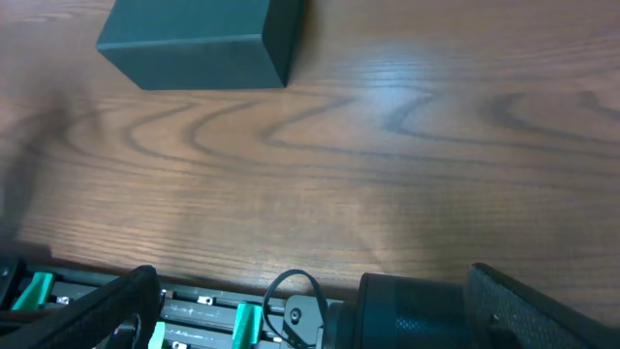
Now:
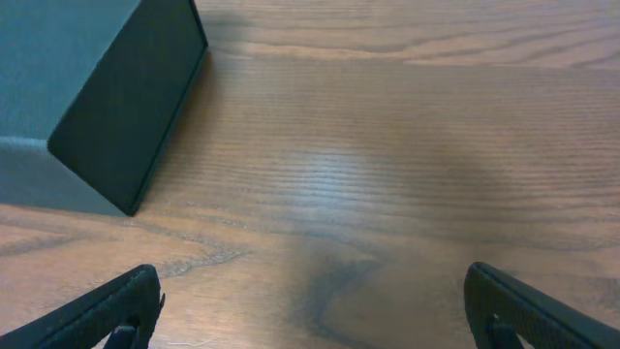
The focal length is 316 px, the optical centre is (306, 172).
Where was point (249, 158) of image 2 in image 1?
[348, 48]
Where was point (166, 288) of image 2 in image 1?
[313, 120]
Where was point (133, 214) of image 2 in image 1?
[285, 86]
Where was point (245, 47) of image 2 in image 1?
out of view
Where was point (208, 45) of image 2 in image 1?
out of view
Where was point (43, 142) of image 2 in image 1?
[260, 35]
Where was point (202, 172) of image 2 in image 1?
[320, 59]
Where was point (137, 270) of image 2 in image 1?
on the gripper
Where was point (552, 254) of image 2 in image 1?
[549, 82]
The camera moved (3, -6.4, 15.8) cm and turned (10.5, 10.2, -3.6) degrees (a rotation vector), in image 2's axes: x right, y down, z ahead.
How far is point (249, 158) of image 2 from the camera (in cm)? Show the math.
Same point in image 1: (348, 48)
Lens distortion: small
Corrected for the turn = (348, 48) rotated by (-10.5, -10.2, 3.6) degrees = (296, 113)
Shift in x = 296 - 249 = 47 px
Pixels from centre = 296 - 306 = -10 px
Depth = (focal length * move right - pixels from centre * move ahead) / shift = (316 * 3 - (-10) * 15.8) / 47 = (948 - (-158)) / 47 = 1106 / 47 = 23.5 cm
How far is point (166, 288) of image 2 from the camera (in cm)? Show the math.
Same point in image 1: (313, 120)
Lens distortion: small
Corrected for the turn = (313, 120) rotated by (-10.5, -10.2, 3.6) degrees = (258, 177)
Shift in y = 177 - 288 = -111 px
Pixels from centre = 177 - 172 = 5 px
Depth = (focal length * move down - pixels from centre * move ahead) / shift = (316 * (-6.4) - 5 * 15.8) / (-111) = (-2022.4 - 79) / (-111) = -2101.4 / (-111) = 18.9 cm
